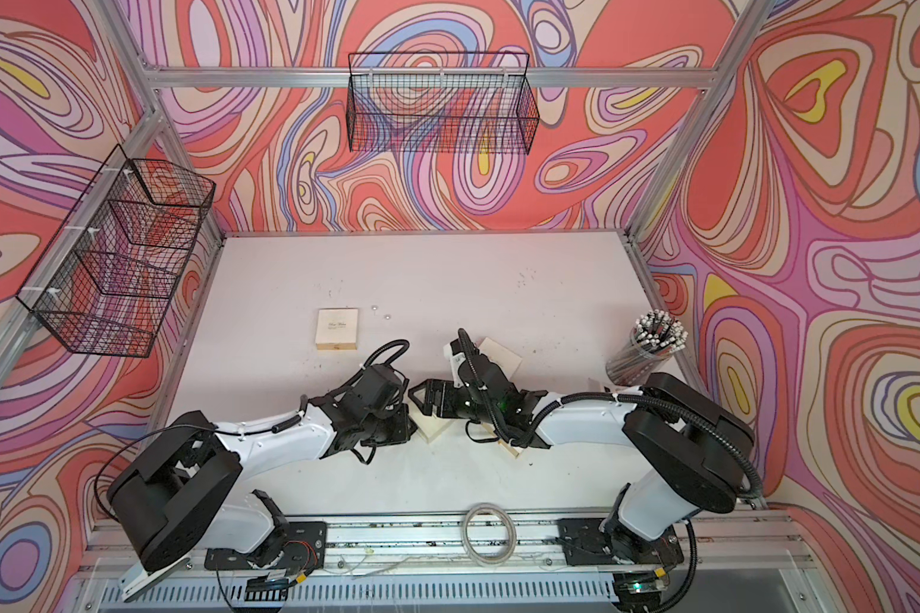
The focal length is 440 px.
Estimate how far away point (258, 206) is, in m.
1.183
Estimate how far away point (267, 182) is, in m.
1.132
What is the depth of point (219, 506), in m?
0.443
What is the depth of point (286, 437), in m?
0.534
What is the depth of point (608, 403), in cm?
53.9
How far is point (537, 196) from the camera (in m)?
1.176
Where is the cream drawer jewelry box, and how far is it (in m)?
(336, 329), 0.988 m
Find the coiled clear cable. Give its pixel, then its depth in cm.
(504, 514), 76.2 cm
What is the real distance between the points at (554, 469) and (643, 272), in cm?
63.9
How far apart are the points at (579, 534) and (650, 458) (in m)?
0.372
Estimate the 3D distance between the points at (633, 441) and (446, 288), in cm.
65.6
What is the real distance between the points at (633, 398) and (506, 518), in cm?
37.4
